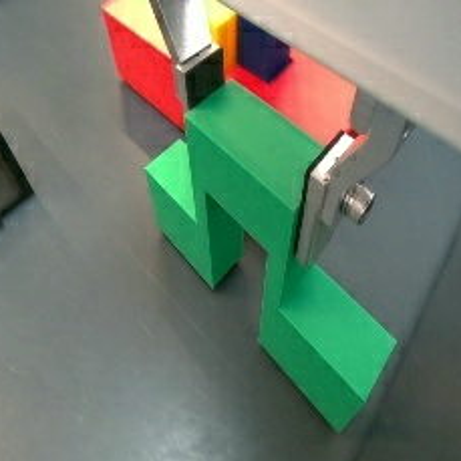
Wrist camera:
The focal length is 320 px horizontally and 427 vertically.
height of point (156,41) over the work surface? 5.4 cm.
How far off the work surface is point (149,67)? 3.5 cm.
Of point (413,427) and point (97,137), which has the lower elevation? Point (97,137).
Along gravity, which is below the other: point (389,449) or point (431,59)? Point (389,449).
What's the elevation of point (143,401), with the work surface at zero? 0.0 cm.
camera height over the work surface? 19.2 cm.
